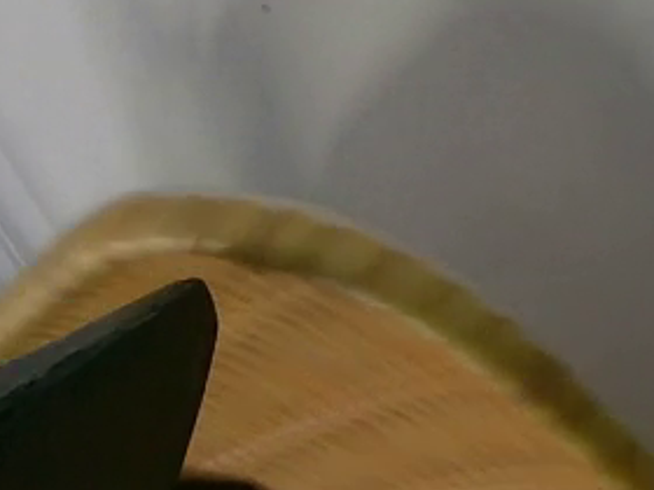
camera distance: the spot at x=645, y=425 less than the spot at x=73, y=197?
Yep
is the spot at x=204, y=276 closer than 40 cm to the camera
Yep
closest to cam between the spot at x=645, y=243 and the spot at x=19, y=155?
Of the spot at x=645, y=243 and the spot at x=19, y=155, the lower depth value goes to the spot at x=645, y=243.
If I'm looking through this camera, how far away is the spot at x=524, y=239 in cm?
The picture puts the spot at x=524, y=239 at a depth of 19.2 cm.
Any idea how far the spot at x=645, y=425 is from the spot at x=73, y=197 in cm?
The distance of the spot at x=645, y=425 from the spot at x=73, y=197 is about 36.7 cm.
